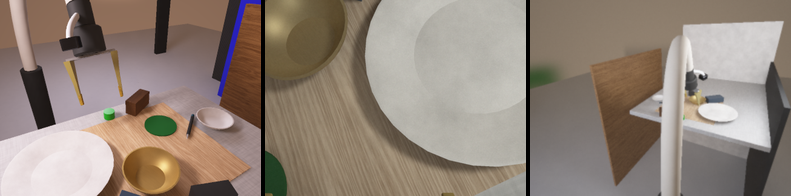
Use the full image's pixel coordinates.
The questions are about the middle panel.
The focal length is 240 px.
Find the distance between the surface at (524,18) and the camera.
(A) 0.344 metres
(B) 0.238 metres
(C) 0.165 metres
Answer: B
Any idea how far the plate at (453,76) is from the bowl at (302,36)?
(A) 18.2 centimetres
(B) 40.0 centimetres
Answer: A
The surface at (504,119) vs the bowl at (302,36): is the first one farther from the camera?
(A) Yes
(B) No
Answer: B
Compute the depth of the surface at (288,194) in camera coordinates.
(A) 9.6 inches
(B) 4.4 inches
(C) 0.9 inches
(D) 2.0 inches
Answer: A
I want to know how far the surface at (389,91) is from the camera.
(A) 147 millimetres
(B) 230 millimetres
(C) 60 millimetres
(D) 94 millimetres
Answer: B
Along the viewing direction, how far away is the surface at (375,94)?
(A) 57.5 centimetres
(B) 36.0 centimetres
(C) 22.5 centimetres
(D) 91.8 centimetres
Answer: C
